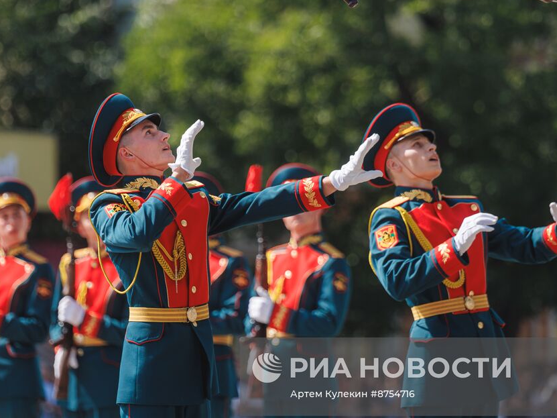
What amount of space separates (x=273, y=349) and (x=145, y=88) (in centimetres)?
1996

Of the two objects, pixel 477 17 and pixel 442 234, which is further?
pixel 477 17

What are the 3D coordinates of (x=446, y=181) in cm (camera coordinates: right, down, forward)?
(188, -31, 3378)

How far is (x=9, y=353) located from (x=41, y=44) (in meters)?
27.2

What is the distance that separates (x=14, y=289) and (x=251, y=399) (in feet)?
5.82

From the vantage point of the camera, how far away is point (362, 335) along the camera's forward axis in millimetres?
39101

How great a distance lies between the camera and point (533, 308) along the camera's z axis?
122ft

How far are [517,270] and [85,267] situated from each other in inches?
698

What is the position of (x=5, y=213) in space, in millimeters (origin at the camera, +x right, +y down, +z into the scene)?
(-1767, 26, 19528)

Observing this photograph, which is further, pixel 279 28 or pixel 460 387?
pixel 279 28

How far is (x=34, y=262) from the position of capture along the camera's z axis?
63.2ft

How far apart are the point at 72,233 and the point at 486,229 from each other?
6.74 m

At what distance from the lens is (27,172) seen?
124ft

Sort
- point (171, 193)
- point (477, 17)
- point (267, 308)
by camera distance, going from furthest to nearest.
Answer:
point (477, 17), point (267, 308), point (171, 193)

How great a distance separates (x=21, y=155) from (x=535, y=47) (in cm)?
669

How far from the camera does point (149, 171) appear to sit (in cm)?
1359

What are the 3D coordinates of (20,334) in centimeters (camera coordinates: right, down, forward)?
(-161, 78, 1882)

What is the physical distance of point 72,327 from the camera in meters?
18.7

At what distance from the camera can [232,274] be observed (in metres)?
19.5

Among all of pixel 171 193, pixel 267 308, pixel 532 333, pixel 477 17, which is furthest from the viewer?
pixel 532 333

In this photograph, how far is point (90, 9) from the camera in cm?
4725

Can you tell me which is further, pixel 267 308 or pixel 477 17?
pixel 477 17

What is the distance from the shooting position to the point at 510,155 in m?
35.0
